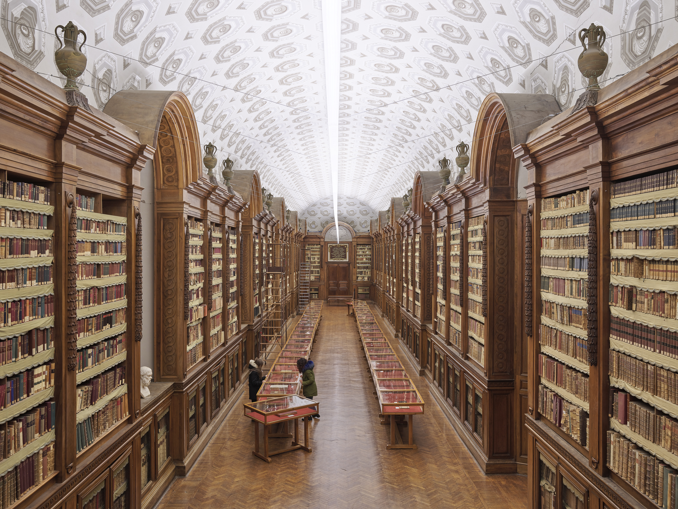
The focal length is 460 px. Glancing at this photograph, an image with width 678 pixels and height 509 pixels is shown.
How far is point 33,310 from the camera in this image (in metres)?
3.38

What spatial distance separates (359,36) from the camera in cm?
815

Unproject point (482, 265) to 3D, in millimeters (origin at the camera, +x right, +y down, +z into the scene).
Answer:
(2085, 155, 6648)

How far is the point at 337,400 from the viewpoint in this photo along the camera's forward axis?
389 inches

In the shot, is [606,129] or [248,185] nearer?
[606,129]

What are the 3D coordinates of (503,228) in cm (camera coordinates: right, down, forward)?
(234, -37, 651)

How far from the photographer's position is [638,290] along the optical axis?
3.28m

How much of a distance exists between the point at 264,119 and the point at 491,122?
688cm

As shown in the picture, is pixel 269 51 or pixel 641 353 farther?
pixel 269 51

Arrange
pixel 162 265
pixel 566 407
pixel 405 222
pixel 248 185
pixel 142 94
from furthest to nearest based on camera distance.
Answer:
1. pixel 405 222
2. pixel 248 185
3. pixel 162 265
4. pixel 142 94
5. pixel 566 407

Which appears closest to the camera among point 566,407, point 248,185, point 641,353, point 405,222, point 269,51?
point 641,353

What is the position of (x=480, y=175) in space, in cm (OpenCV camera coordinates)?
(211, -118, 684)

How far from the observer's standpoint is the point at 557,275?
452cm

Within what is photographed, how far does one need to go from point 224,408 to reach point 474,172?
6263 mm

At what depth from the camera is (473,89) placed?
27.2 ft

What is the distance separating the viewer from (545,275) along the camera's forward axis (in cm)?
479

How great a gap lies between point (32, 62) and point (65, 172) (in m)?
1.18

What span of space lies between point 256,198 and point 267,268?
8.78 feet

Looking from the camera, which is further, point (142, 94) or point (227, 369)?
point (227, 369)

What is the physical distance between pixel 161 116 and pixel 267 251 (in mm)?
9627

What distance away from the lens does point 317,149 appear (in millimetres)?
16766

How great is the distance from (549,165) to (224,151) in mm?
8220

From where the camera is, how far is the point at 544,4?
5.26 metres
